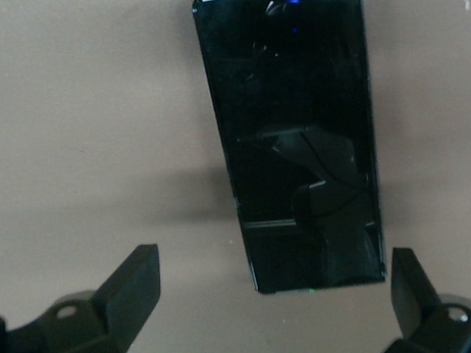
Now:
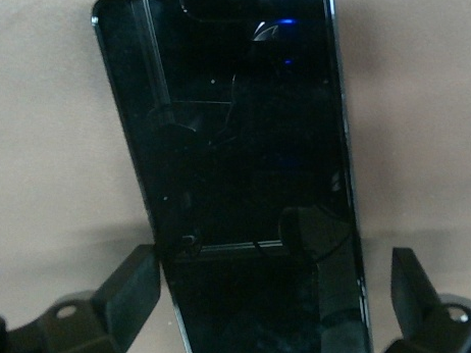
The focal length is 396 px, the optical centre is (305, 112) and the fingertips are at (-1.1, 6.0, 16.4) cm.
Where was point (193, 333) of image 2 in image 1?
[254, 255]
